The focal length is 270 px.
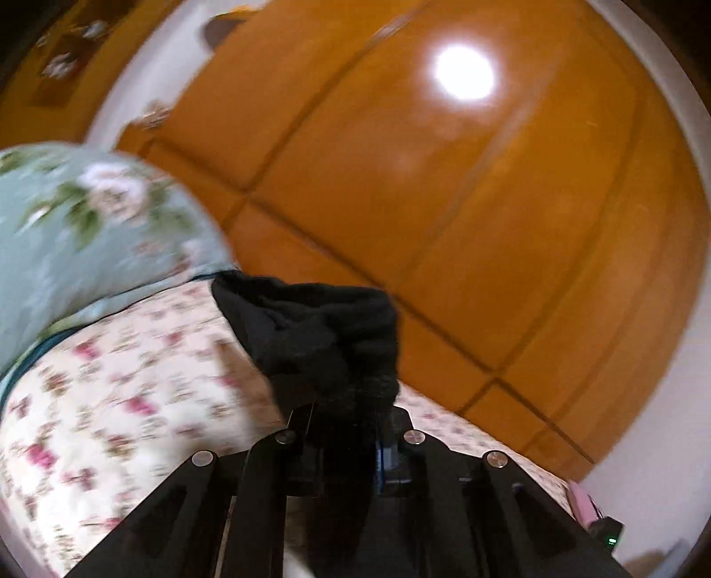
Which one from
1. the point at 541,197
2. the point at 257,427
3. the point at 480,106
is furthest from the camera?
the point at 541,197

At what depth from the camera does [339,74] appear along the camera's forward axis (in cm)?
45.0

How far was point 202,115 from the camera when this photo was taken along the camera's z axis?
48.1 cm

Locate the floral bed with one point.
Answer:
(111, 400)

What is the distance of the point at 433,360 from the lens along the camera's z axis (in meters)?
0.643

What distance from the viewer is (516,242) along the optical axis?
0.548 metres

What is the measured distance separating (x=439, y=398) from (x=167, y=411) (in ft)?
2.108

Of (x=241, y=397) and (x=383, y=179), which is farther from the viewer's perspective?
(x=383, y=179)

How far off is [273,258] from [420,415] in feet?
1.524

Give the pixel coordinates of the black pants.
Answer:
[310, 329]

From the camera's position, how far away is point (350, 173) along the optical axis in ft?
1.730

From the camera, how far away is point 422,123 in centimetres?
48.2

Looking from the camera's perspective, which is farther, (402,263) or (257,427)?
(402,263)

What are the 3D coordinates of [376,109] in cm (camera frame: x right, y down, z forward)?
(5.9, -43.3, 47.8)

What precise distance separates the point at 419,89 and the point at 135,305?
67.9 centimetres

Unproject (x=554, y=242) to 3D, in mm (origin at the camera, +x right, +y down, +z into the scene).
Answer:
(522, -169, 537)

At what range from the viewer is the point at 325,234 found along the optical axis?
0.568 metres

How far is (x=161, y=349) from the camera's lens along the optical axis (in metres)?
0.251

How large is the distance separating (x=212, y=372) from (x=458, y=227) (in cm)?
54.2
